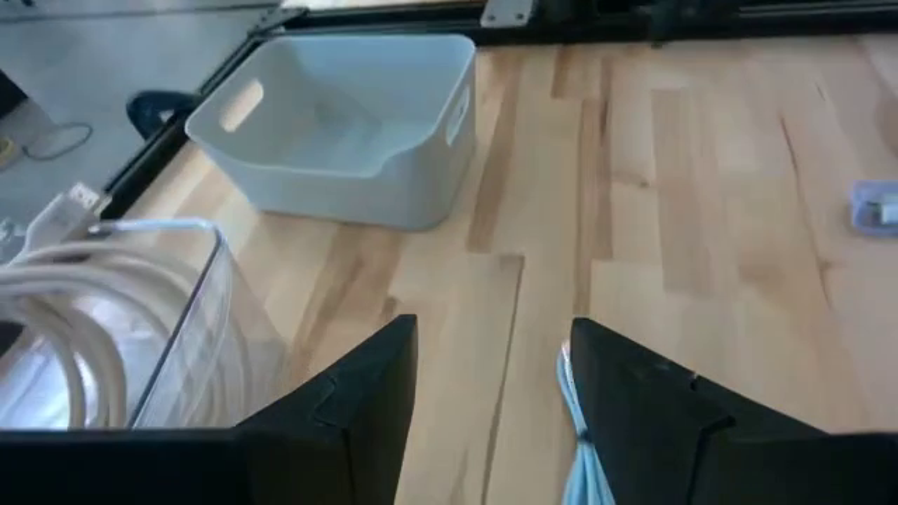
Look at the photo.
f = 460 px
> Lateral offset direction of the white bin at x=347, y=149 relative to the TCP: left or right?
left
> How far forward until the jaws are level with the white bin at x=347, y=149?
32.3 centimetres
